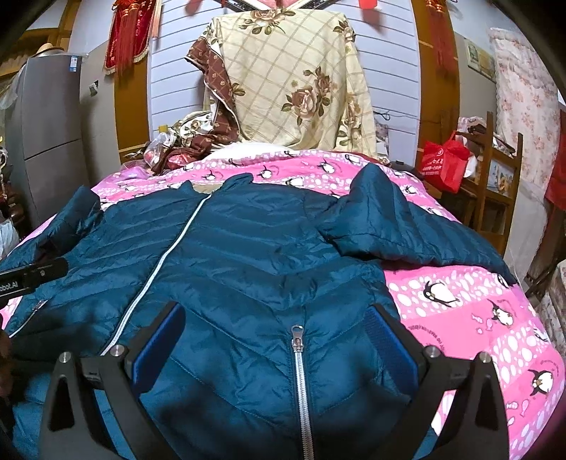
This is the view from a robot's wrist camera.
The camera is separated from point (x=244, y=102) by 96 centimetres.
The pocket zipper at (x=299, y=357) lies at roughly 16 centimetres from the camera.
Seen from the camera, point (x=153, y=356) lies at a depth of 7 centimetres.
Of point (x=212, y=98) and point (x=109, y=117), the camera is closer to point (x=212, y=98).
